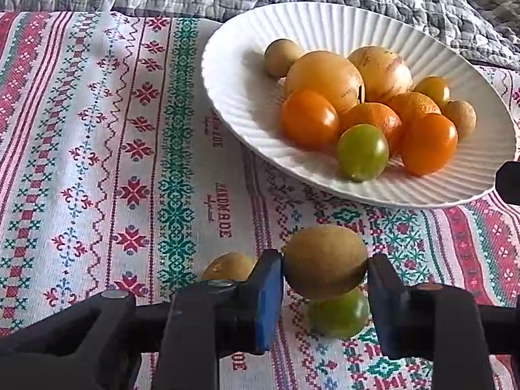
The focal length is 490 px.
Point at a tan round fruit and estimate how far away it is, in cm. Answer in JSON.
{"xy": [325, 259], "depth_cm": 14.5}
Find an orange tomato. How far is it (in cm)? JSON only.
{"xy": [307, 115], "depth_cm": 27.1}
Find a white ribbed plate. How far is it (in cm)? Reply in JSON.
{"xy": [246, 97], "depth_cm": 28.8}
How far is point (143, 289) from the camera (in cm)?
21.1
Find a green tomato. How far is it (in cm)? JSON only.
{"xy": [362, 150], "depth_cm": 25.1}
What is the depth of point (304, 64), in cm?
29.2
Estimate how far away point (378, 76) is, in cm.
30.9
